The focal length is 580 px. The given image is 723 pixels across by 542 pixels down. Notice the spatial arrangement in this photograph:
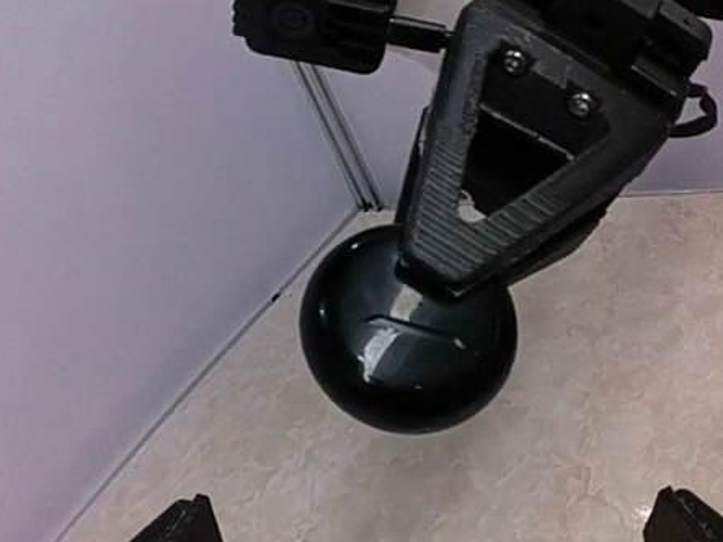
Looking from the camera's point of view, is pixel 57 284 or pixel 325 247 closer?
pixel 57 284

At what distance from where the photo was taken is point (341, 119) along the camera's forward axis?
0.899 meters

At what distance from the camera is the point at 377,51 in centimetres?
18.0

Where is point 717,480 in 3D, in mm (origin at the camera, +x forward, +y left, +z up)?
(308, -227, -140)

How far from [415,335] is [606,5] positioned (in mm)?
99

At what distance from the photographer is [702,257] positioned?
482 mm

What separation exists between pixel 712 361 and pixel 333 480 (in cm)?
32.5

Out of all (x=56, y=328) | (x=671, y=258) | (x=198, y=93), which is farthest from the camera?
(x=198, y=93)

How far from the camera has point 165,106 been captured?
0.699 meters

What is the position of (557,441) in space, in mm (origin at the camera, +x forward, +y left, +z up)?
(401, -144, -129)

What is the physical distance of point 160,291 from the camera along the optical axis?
27.71 inches

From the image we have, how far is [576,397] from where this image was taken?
427mm

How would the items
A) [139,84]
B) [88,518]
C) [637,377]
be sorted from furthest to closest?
[139,84] → [88,518] → [637,377]

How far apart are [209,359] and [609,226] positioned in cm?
53.3

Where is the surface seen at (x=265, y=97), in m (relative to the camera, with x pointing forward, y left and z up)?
(0.818, 0.145, 0.254)

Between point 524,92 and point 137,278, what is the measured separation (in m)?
0.628

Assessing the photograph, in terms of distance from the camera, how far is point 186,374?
73.0cm

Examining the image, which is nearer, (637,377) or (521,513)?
(521,513)

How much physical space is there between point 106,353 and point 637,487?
22.82 inches

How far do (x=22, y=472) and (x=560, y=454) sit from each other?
1.861ft

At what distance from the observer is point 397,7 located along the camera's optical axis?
18.2 cm

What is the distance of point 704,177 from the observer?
616 mm

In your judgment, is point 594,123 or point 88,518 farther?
point 88,518
